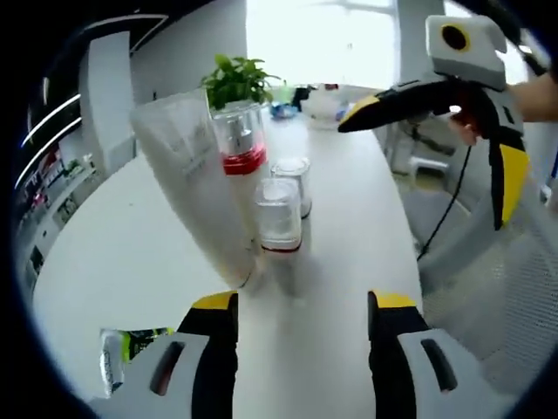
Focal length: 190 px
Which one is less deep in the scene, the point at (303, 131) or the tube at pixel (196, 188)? the tube at pixel (196, 188)
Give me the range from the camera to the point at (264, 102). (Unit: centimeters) Somewhere near 75.9 cm.
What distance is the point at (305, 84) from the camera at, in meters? 1.711 m, roughly.
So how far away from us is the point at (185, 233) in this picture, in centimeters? 25.3 cm or so.
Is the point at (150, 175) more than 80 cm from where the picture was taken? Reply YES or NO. NO
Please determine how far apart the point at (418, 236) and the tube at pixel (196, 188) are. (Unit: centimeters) Straight line: 84.7 cm.
